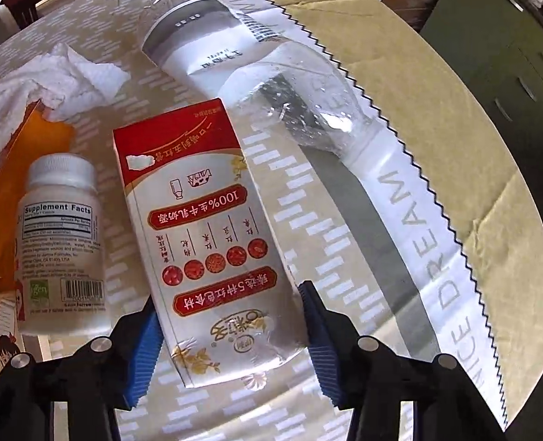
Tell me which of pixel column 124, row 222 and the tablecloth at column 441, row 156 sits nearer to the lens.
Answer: Pixel column 124, row 222
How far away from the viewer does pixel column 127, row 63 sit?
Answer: 15.0 centimetres
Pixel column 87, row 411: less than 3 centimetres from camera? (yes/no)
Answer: No
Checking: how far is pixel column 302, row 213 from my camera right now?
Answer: 13.6 centimetres
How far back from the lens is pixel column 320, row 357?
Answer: 8.8 centimetres
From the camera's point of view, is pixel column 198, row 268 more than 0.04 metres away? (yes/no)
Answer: Yes
